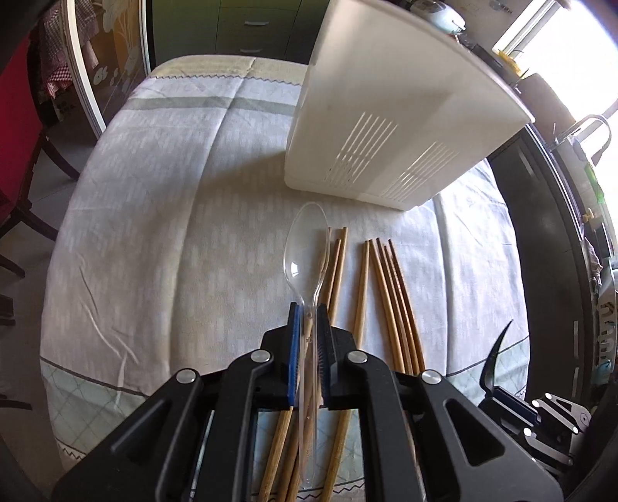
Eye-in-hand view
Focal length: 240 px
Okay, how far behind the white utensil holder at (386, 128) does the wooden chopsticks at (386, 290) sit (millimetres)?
around 63 millimetres
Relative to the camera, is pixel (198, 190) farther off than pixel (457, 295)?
no
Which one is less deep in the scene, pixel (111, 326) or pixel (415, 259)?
pixel (111, 326)
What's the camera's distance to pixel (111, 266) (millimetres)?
around 136 millimetres
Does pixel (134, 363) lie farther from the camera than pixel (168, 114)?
no
